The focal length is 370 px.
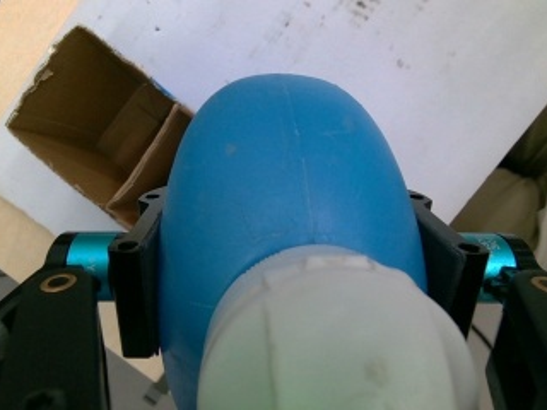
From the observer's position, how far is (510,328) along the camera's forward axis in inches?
2.98

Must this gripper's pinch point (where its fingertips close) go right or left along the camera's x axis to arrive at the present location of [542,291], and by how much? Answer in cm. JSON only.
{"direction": "right", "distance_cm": 4.9}

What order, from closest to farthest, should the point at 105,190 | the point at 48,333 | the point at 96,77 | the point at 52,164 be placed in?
the point at 48,333 < the point at 52,164 < the point at 105,190 < the point at 96,77

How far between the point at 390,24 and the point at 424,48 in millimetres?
48

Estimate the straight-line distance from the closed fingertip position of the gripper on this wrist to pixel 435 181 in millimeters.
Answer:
387

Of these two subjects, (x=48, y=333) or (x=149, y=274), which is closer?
(x=48, y=333)

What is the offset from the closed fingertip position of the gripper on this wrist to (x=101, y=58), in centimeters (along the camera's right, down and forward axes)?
(-15.4, -13.7, 20.5)

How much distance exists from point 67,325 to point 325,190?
2.17 inches

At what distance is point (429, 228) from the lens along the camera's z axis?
9.3 cm

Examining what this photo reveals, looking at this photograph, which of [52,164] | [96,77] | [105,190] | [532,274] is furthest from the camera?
[96,77]

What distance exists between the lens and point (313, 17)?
1.407ft

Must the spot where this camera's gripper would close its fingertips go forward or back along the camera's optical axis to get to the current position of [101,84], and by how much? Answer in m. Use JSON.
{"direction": "forward", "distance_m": 0.237}

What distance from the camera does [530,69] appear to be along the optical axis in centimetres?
44.4

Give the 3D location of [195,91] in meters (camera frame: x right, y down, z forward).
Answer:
(-0.092, -0.134, 0.431)

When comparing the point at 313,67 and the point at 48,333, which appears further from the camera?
the point at 313,67

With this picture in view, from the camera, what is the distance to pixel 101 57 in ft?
1.039

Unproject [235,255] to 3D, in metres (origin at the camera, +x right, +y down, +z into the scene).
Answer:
(-0.008, 0.010, 0.075)

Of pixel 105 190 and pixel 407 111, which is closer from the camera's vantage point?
pixel 105 190

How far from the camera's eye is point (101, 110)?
388 mm

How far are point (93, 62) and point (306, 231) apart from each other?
31.6 cm

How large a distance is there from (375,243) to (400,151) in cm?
39.3

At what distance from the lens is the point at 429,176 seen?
45.0 cm

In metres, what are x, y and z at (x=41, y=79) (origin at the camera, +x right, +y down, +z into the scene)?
(-0.175, -0.095, 0.268)

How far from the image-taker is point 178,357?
0.266ft

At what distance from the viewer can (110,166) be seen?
0.392m

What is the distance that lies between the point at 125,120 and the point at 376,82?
297mm
